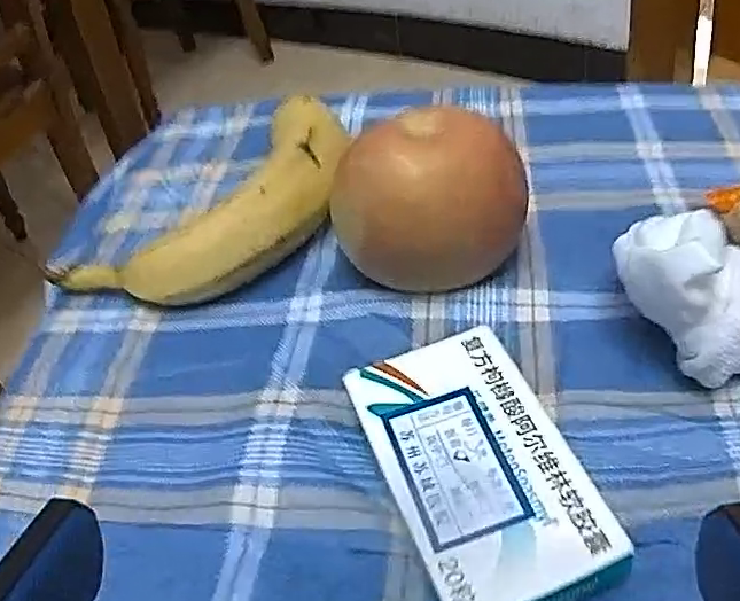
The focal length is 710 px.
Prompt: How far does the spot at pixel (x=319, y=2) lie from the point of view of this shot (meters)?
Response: approx. 1.738 meters

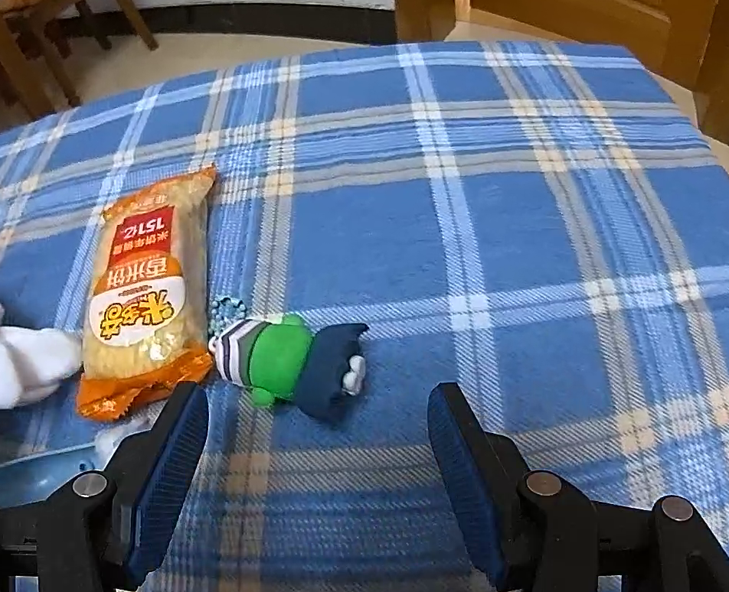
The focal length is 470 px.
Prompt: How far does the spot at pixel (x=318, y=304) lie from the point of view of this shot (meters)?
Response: approx. 0.155 meters

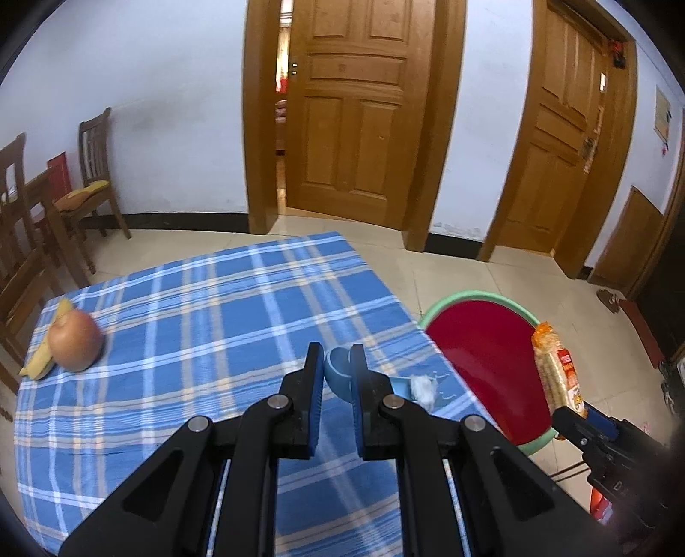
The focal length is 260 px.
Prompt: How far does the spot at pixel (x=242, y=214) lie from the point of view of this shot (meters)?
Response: approx. 1.378 meters

